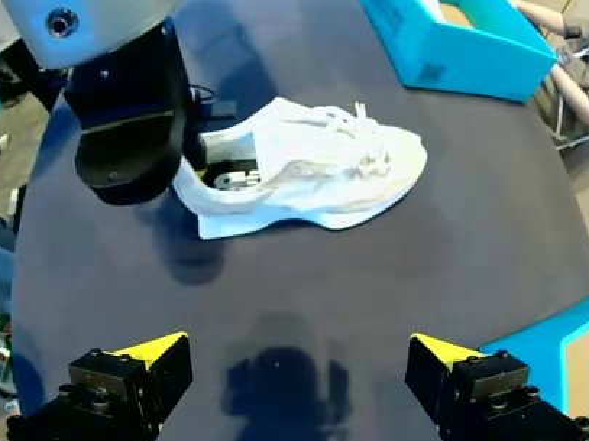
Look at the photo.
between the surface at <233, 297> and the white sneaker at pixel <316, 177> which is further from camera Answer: The farther one is the surface at <233, 297>.
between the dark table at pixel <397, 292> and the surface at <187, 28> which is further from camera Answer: The farther one is the surface at <187, 28>.
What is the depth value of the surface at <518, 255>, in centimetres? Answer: Close to 35.2 centimetres.
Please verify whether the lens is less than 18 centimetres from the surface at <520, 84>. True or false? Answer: false
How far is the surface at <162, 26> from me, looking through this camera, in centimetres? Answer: Looks like 13.5 centimetres.
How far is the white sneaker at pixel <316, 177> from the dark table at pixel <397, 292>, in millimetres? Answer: My estimate is 166 millimetres.
